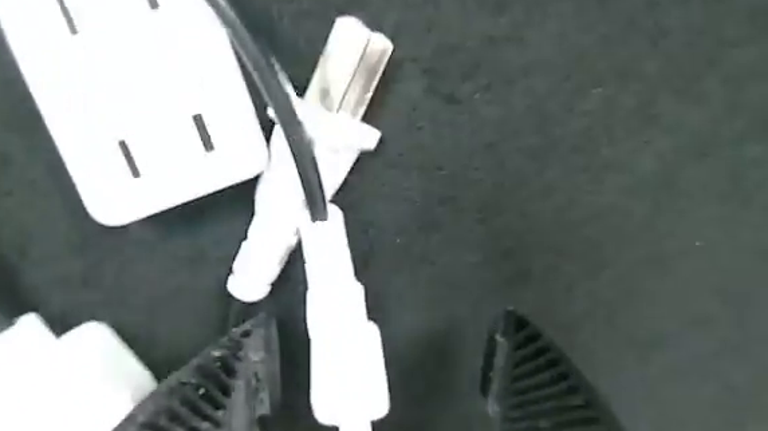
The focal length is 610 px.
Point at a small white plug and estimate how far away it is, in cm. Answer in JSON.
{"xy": [349, 390], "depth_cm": 12.0}
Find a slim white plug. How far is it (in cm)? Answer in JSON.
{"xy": [353, 63], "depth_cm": 11.7}
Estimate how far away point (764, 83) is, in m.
0.15
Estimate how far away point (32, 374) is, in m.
0.12
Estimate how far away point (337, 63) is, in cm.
11.7
